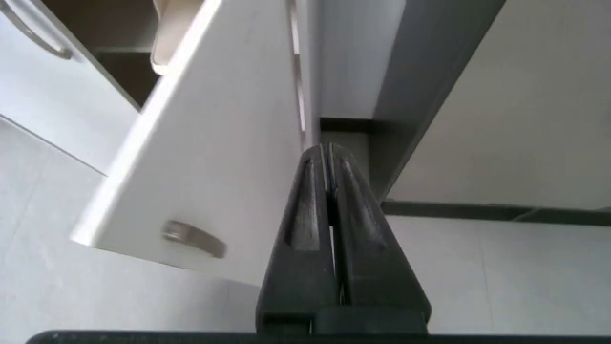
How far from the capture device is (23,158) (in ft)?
3.834

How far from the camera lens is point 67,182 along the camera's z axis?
1128mm

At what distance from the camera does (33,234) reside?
106.7cm

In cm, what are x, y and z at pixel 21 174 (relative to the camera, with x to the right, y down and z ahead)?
(-104.4, 1.4, 115.8)

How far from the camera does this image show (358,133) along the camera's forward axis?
1125 mm

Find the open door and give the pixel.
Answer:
[220, 143]

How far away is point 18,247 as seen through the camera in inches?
41.55

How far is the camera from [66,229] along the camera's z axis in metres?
1.061

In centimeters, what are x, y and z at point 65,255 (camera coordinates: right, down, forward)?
(-78.1, 28.0, 102.4)

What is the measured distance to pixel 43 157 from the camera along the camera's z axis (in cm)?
116.5

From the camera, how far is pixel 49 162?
3.809 feet
